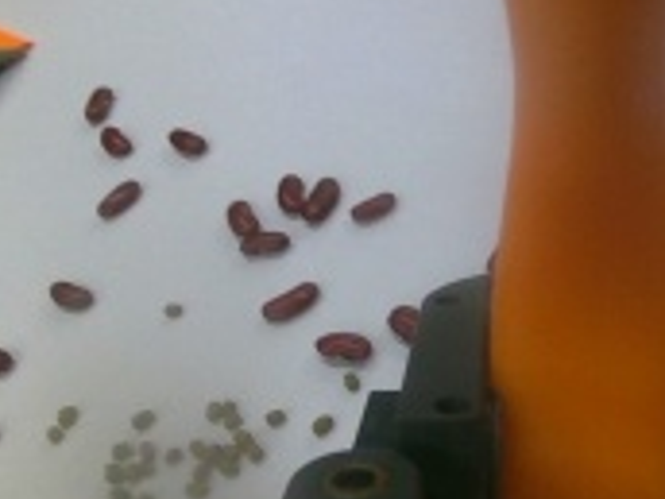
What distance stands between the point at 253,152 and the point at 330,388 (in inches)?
3.95

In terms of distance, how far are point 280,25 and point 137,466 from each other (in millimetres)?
179

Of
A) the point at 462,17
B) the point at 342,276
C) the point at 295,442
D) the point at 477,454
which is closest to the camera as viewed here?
the point at 477,454

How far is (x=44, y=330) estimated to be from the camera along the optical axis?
27.8 centimetres

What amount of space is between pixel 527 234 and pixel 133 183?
0.780 feet

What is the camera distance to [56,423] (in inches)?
10.03

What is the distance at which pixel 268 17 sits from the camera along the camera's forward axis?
1.125 ft

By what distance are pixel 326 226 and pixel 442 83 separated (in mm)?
68

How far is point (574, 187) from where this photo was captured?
3.05 inches

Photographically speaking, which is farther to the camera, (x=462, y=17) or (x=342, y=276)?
(x=462, y=17)

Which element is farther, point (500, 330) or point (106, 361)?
point (106, 361)

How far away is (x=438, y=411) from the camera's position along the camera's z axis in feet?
0.256

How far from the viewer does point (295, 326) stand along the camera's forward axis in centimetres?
24.9

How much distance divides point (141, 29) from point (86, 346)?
0.150 meters

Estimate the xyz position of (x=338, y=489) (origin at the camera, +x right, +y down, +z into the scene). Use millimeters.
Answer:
(1, 21, 72)

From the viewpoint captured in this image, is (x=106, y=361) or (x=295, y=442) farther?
(x=106, y=361)

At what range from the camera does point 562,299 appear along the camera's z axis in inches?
3.07

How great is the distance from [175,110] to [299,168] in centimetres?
6.3

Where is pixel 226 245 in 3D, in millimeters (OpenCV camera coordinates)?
(-32, -1, 276)

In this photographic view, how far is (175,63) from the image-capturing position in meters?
0.341

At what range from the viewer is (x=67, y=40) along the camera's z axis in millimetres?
371

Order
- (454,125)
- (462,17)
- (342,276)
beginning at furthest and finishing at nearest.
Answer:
(462,17) → (454,125) → (342,276)

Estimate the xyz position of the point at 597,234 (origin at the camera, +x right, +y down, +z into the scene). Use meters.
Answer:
(0.025, -0.002, 0.077)
